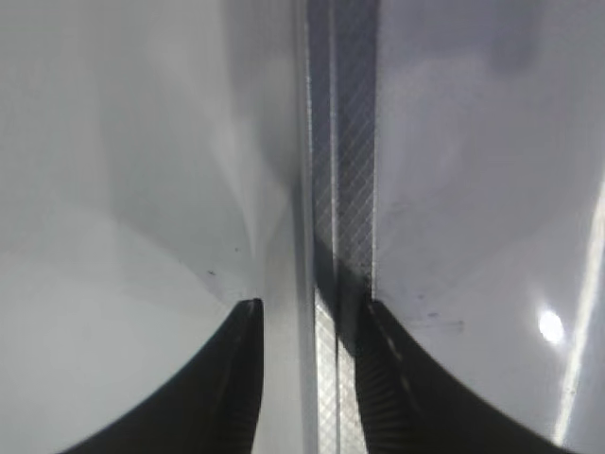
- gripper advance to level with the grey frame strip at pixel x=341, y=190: 0.5 inches
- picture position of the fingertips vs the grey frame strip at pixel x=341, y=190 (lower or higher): lower
